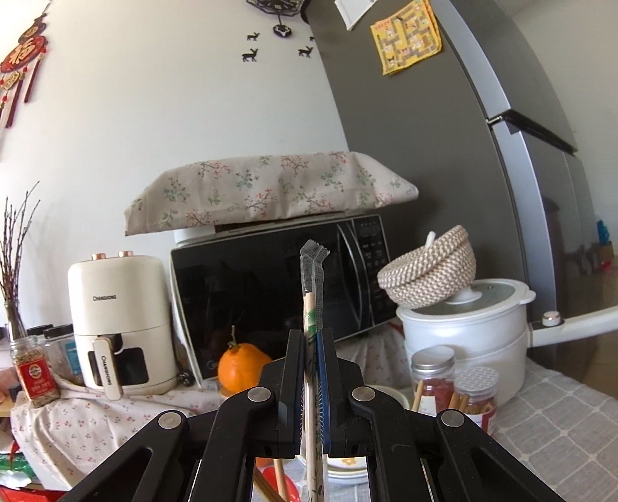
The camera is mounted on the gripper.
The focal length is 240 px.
Does the white pot located at (x=463, y=328) appear deeper in the image than the microwave located at (x=277, y=293)?
No.
What's the z-distance of point (x=399, y=80) from the camera? [m] A rough figure will do.
0.68m.
depth of point (x=250, y=191)
[m] A rough figure will do.
0.50m.
From this vantage point, how far off is point (x=520, y=160)? [m] A rough figure will do.
0.44m.
Where along the depth axis is point (x=438, y=284), counting from the camera? [m] A rough figure will do.
0.39m.
quick q: point (x=406, y=123) under 0.47m from the cam?
No.
